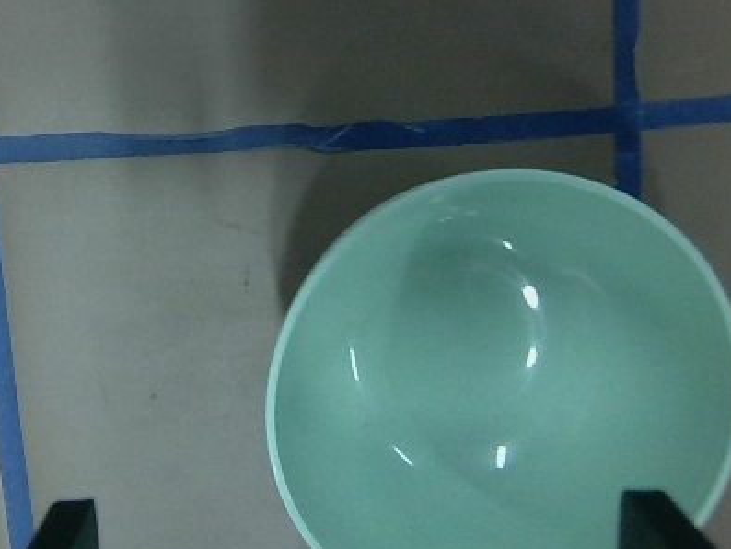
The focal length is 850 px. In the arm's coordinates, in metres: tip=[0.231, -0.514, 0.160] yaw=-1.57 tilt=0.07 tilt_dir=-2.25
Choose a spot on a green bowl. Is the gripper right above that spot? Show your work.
Green bowl: at (512, 350)
Going straight down, the gripper lands at: (298, 290)
Offset right in the picture ≈ 0.081 m
Offset up in the picture ≈ -0.024 m
Picture right, in the arm's axes = (cos(yaw), sin(yaw)) = (cos(-1.57), sin(-1.57)) = (0.001, -1.000)
Picture up, in the arm's axes = (-sin(yaw), cos(yaw)) = (1.000, 0.001)
Move = offset right * picture right + offset up * picture up = 0.081 * (0.001, -1.000) + (-0.024) * (1.000, 0.001) = (-0.024, -0.081) m
New position = tip + move = (0.231, -0.514) + (-0.024, -0.081) = (0.207, -0.595) m
Length of the move = sqrt((-0.024)^2 + (-0.081)^2) = 0.084 m
Lined up (within 0.02 m)? 0.084 >= 0.02, so no
